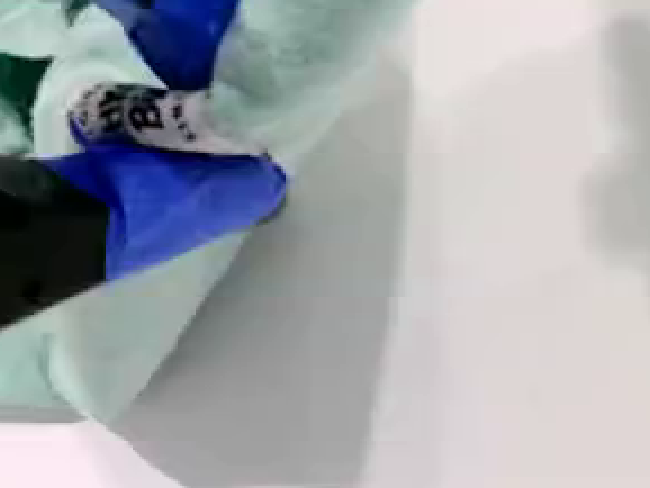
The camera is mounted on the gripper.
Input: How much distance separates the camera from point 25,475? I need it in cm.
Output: Point 25,475 sits about 22.4 cm away.
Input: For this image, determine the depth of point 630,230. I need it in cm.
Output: The depth is 18.4 cm.
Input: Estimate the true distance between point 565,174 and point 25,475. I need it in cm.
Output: Just about 15.1 cm.
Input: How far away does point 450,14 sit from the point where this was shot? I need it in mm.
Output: That's 216 mm.
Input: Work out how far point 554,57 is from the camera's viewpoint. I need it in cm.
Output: About 20.2 cm.
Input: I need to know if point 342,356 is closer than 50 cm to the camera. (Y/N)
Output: Y
